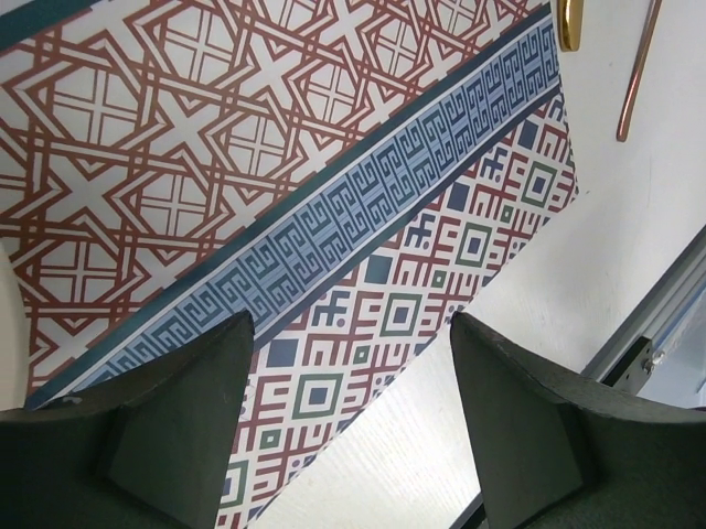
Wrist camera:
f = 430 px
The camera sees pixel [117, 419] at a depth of 67 mm.
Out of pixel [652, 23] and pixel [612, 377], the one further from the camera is pixel [612, 377].
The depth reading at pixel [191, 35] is 138 mm.
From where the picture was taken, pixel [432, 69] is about 198 mm away.
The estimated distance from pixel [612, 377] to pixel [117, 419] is 489 mm.
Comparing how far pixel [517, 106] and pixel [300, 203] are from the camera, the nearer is pixel [300, 203].
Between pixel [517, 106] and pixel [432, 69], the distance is 68 mm.
